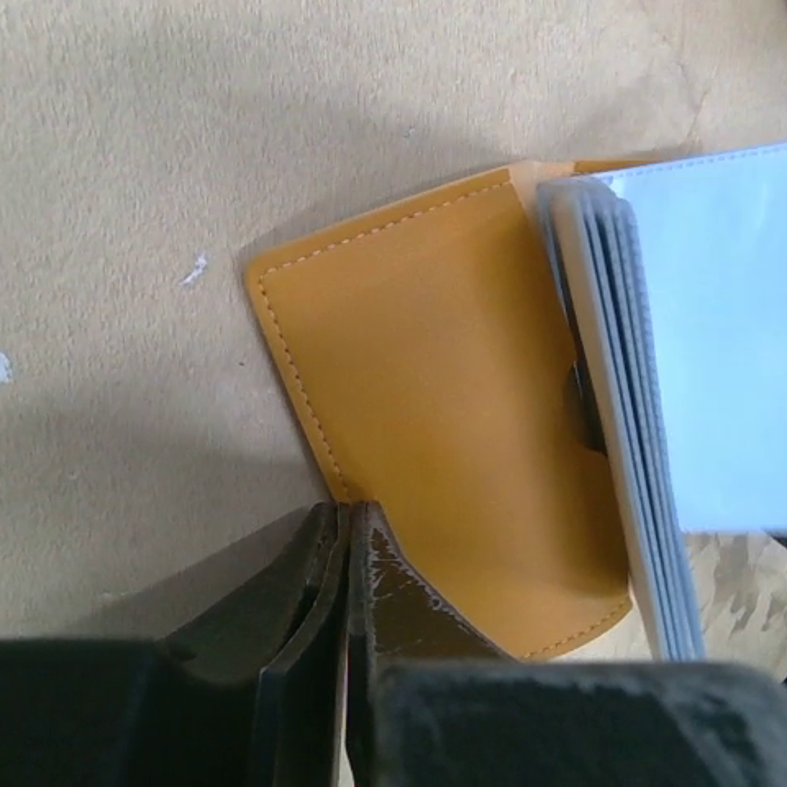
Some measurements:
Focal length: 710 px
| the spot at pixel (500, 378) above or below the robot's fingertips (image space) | above |
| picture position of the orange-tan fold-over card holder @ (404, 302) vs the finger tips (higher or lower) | higher |
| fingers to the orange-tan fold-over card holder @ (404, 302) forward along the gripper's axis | 2.5 centimetres |
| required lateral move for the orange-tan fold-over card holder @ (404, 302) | right |
